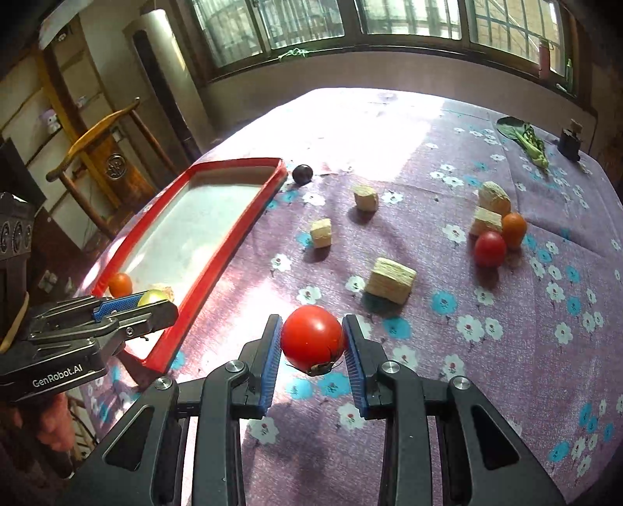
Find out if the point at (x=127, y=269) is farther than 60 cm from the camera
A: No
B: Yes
A
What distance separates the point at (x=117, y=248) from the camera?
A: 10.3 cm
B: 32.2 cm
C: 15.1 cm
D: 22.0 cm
B
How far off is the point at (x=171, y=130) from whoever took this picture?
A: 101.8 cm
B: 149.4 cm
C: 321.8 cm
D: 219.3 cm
B
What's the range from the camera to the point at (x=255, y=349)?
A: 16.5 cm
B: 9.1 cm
B
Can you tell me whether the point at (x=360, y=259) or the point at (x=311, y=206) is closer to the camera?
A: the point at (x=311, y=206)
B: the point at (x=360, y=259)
B
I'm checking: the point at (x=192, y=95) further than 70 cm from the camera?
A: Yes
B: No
A
